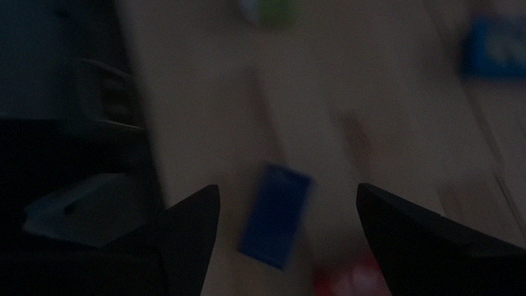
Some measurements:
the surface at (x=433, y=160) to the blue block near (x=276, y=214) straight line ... 107 millimeters
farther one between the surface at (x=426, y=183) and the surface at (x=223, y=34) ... The surface at (x=223, y=34)
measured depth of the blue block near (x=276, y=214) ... 174 millimeters
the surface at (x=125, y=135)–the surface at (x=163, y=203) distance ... 57 millimeters
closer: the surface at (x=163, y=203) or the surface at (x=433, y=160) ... The surface at (x=433, y=160)
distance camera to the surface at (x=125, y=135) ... 186 millimeters
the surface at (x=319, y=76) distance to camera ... 188 millimeters
